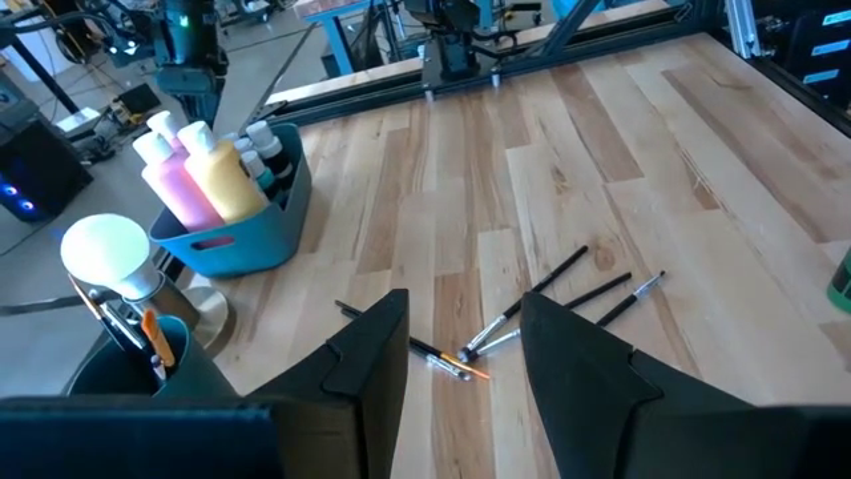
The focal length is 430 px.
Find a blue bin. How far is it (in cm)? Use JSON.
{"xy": [255, 244], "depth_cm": 44.8}
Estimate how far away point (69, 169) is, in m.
3.05
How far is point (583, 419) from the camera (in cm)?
7.3
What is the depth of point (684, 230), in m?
0.37
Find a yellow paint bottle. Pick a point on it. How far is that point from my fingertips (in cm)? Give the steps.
Where the fingertips would meet: pixel (468, 318), depth ~ 11.0 cm
Yellow paint bottle: pixel (214, 166), depth ~ 40.4 cm
Forward = object depth - fingertip depth = 40.4 - 11.0 = 29.4 cm
Right of the fingertips ~ -21.1 cm
Down from the fingertips ~ -9.1 cm
Distance = sqrt(forward**2 + right**2 + down**2) = sqrt(29.4**2 + (-21.1)**2 + (-9.1)**2) = 37.3 cm
